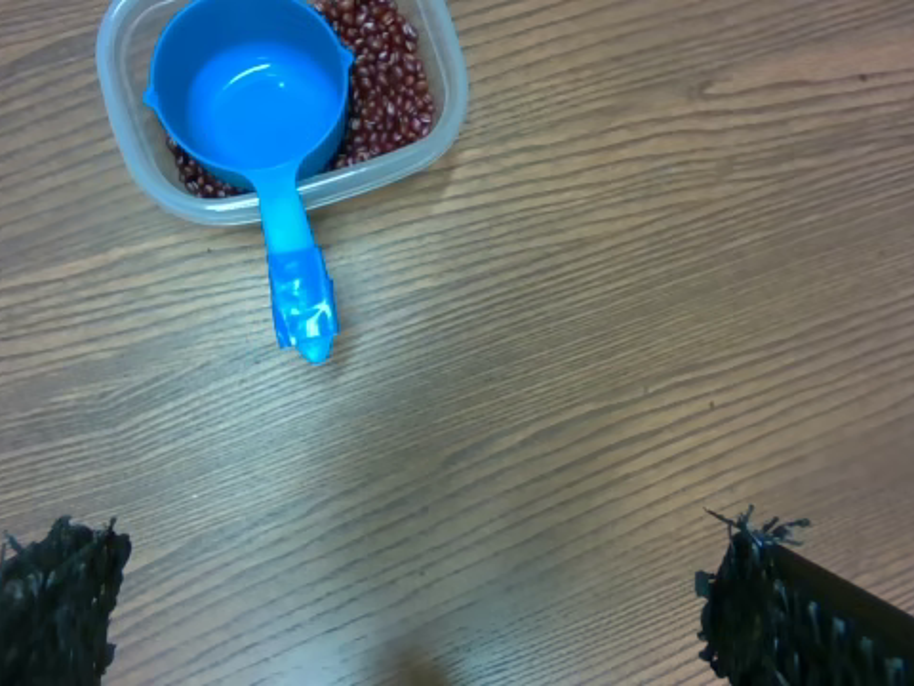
In the gripper's camera frame: up or down to point at the small blue scoop?
Up

If the end effector travels 100mm straight along where it's pointed, does it stop short of the bowl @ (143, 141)? Reply YES or NO.
YES

Please give the horizontal and the vertical move that line up the jaws with the bowl.
127mm to the left; 37mm up

Would the small blue scoop remain out ahead of the end effector after it moves 600mm forward? Reply YES or NO.
NO

How far is the small blue scoop laterally from where the fingertips are?
90mm to the left

